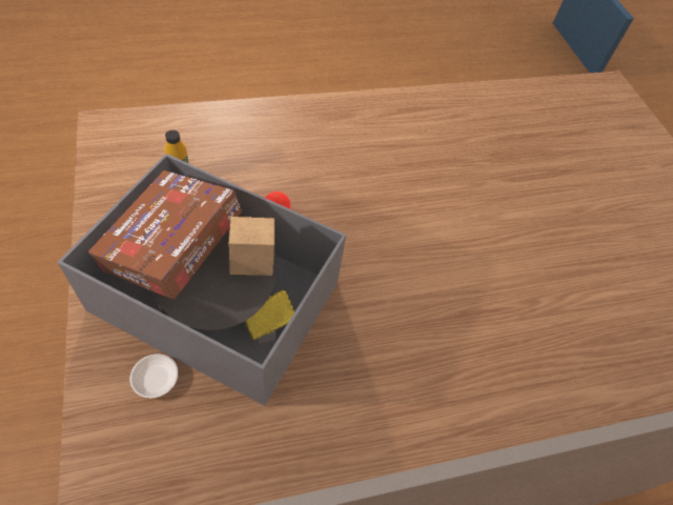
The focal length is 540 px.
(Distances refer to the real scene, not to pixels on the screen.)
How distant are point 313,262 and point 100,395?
0.47m

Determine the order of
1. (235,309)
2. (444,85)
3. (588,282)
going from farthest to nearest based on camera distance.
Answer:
(444,85), (588,282), (235,309)

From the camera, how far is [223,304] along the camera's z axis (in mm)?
1010

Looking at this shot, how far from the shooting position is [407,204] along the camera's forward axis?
1.29 m

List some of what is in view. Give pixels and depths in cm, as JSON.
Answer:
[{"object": "sponge", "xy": [270, 316], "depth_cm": 101.9}, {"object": "box", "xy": [251, 245], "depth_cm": 94.2}, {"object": "bowl", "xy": [154, 376], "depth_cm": 99.2}]

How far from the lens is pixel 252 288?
1.02 m

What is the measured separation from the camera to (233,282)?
1.03 metres

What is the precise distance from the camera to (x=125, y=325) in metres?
1.01

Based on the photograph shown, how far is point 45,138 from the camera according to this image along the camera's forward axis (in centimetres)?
252.3

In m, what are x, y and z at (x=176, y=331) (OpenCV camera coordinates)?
(-0.266, 0.132, 0.903)

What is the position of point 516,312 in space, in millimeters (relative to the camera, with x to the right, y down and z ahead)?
(380, 127, 1146)

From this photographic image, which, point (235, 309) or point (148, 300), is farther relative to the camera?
point (148, 300)

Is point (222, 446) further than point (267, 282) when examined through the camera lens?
No

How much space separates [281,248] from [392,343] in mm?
301

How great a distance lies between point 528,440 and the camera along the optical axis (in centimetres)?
99.3

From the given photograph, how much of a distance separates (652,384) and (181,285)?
929 mm

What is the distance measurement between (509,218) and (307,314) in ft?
1.93

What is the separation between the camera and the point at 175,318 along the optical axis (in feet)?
3.19
